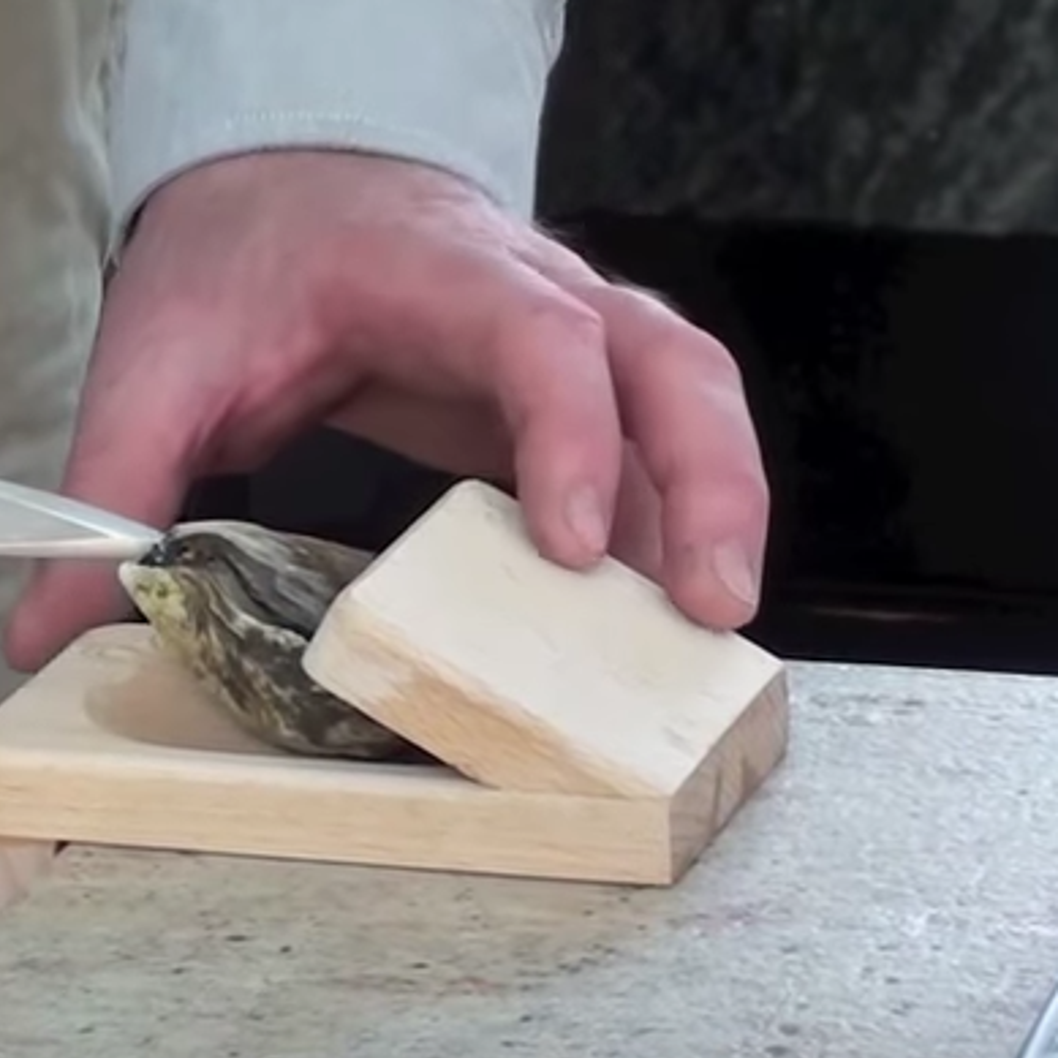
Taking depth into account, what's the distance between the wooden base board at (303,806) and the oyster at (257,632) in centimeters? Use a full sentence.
The distance from the wooden base board at (303,806) to the oyster at (257,632) is 5.3 centimetres.
